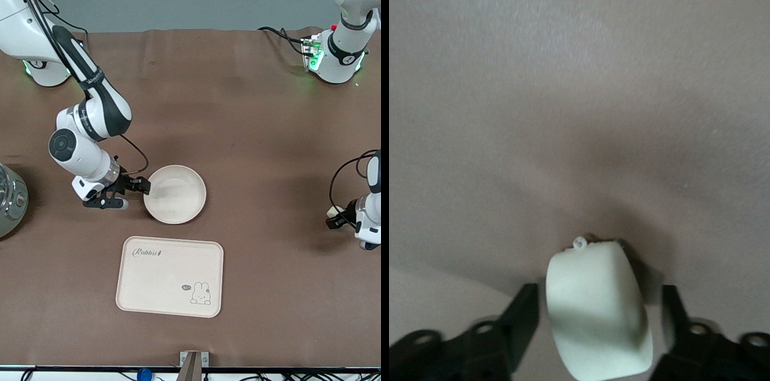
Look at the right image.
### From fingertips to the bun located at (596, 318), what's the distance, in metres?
0.050

